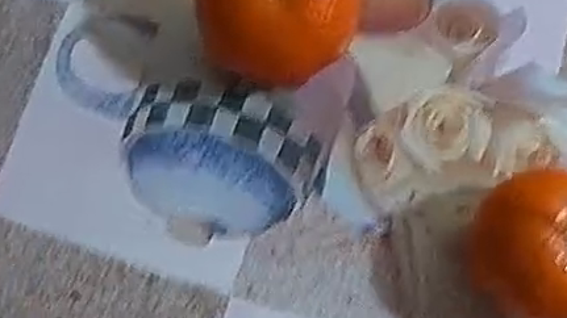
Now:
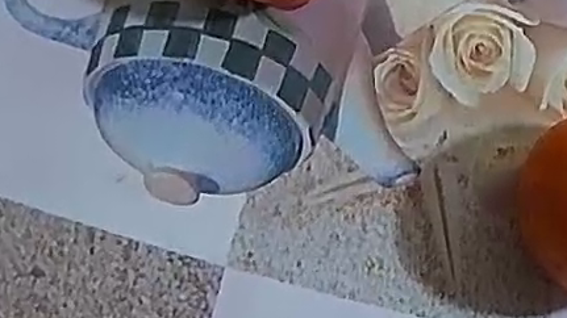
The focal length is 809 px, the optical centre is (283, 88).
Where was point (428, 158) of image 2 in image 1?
[399, 212]
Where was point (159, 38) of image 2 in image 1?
[183, 111]
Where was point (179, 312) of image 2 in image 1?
out of view
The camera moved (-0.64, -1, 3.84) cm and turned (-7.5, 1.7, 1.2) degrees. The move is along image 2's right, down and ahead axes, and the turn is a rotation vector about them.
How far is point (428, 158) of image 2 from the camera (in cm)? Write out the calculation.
Same point in image 1: (399, 212)
Lens distortion: small
Without the rotation = (399, 212) rotated by (7.5, -1.7, -1.2) degrees = (375, 103)
Shift in y = 103 − 158 = -55 px
Pixels from centre = 103 − 88 = 15 px
Depth = (focal length × move down − pixels from centre × move ahead) ÷ shift = (809 × (-1) − 15 × 3.84) ÷ (-55) = (-809 − 57.6) ÷ (-55) = -866.6 ÷ (-55) = 15.8 cm
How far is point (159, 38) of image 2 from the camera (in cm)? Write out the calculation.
Same point in image 1: (183, 111)
Lens distortion: small
Without the rotation = (183, 111) rotated by (7.5, -1.7, -1.2) degrees = (157, 7)
Shift in y = 7 − 38 = -31 px
Pixels from centre = 7 − 88 = -81 px
Depth = (focal length × move down − pixels from centre × move ahead) ÷ shift = (809 × (-1) − (-81) × 3.84) ÷ (-31) = (-809 − (-311.04)) ÷ (-31) = -497.96 ÷ (-31) = 16.1 cm
